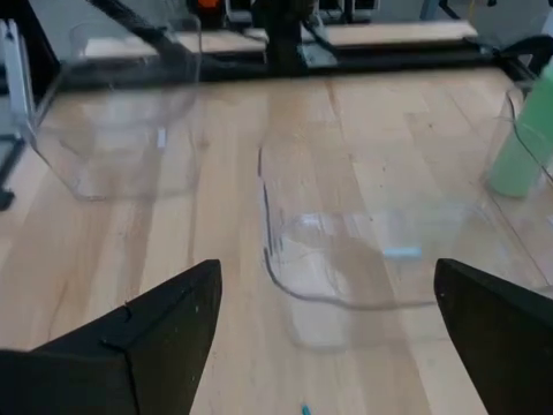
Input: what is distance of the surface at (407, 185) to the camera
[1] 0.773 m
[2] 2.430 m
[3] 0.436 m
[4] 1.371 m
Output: [3]
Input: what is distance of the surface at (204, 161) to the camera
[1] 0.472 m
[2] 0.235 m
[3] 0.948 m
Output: [1]
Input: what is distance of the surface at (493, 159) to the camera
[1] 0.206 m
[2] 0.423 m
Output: [2]
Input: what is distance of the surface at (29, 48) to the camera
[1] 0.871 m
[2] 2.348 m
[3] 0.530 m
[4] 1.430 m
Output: [3]
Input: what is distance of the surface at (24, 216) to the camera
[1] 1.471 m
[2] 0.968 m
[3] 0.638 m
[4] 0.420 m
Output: [4]
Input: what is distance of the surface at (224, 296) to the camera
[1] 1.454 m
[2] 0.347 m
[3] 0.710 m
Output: [2]
